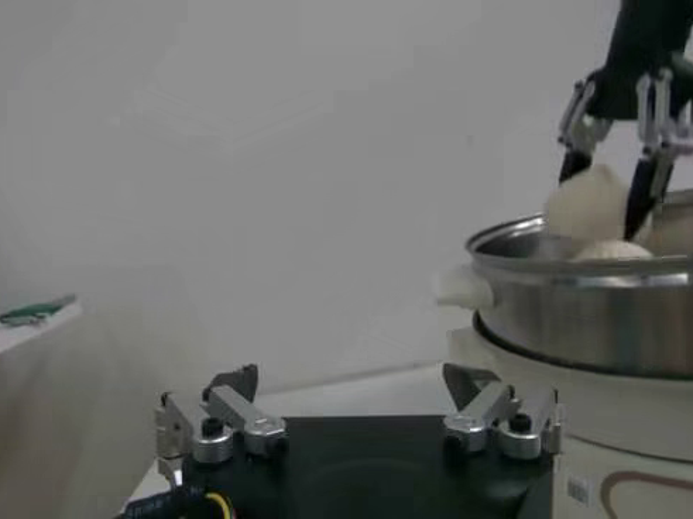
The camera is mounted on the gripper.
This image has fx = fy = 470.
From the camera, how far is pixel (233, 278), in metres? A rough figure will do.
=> 0.69 m
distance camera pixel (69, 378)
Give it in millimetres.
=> 714 mm
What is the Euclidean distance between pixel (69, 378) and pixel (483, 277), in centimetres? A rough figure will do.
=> 67 cm
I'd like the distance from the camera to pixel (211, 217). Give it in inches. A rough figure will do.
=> 27 in
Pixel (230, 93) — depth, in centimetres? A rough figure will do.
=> 66 cm
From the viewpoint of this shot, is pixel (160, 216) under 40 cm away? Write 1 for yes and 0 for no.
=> 0
